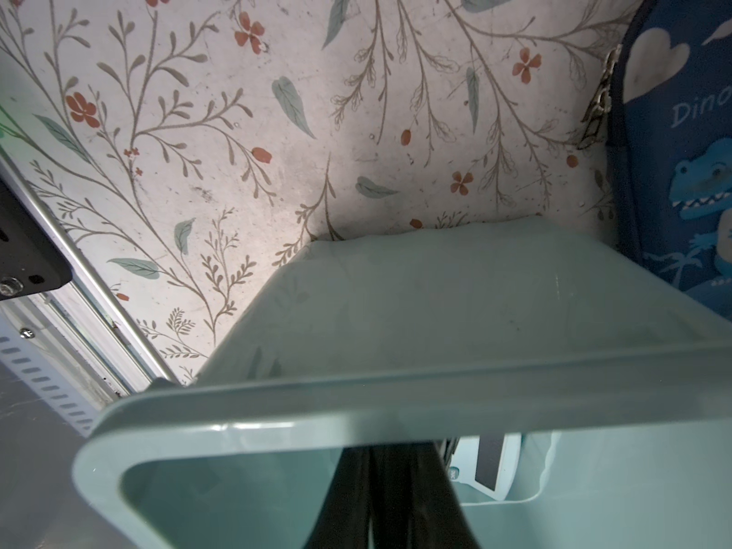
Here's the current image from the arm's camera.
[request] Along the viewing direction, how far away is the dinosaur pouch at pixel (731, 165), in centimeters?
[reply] Somewhere near 13.2 cm.
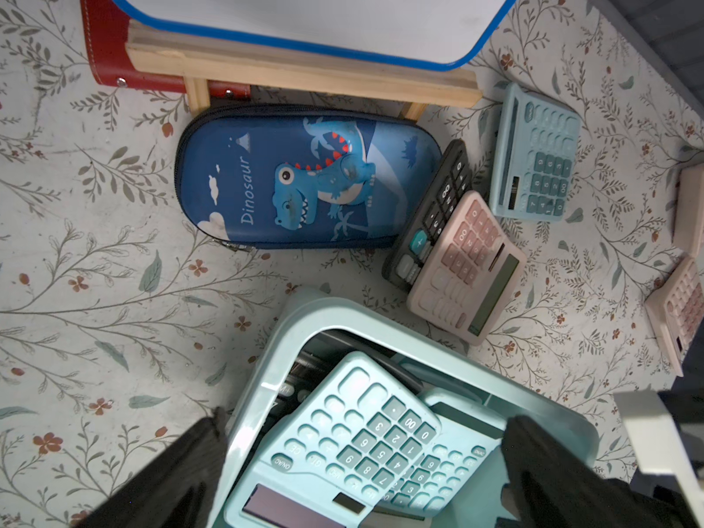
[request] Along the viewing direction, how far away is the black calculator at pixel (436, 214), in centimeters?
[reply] Somewhere near 24.1 cm.
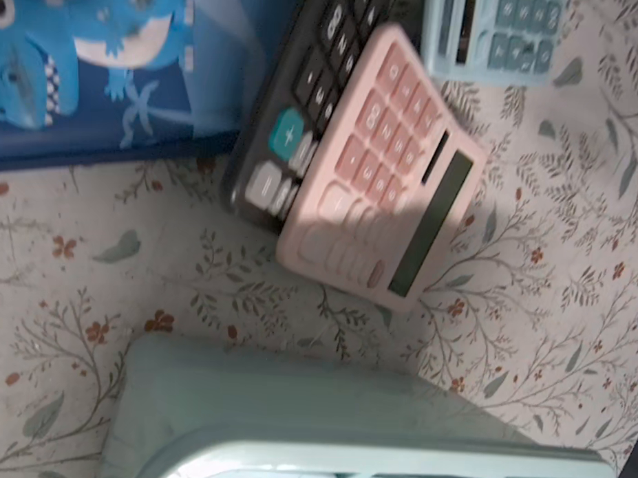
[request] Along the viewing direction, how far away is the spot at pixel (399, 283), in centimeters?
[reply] Somewhere near 32.5 cm.
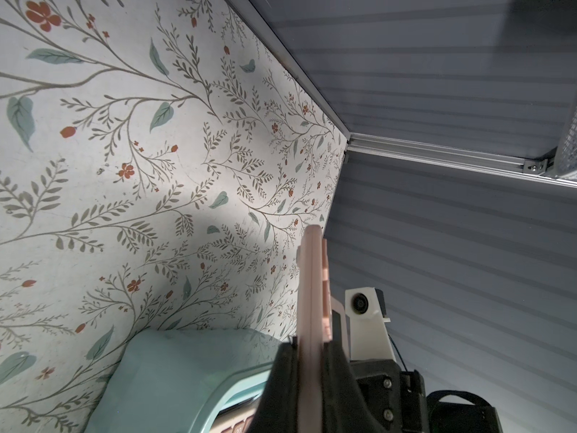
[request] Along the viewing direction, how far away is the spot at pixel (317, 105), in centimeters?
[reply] Somewhere near 48.8 cm.
